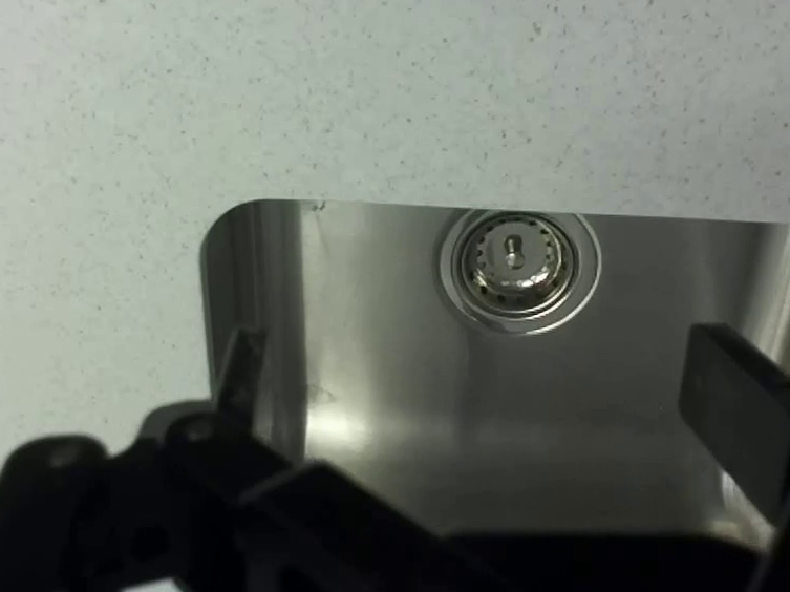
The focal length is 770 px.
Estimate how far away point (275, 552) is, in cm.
9.2
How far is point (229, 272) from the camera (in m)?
0.49
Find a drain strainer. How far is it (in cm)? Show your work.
Location: (519, 256)
Opposite edges: (442, 272), (597, 272)
Span in the image = 597 - 442 = 155 px
Actual span ≈ 11.5 cm
Depth = focal length * actual span / span in the image = 770 * 11.5 / 155 = 57.1 cm
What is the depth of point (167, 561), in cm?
11.7
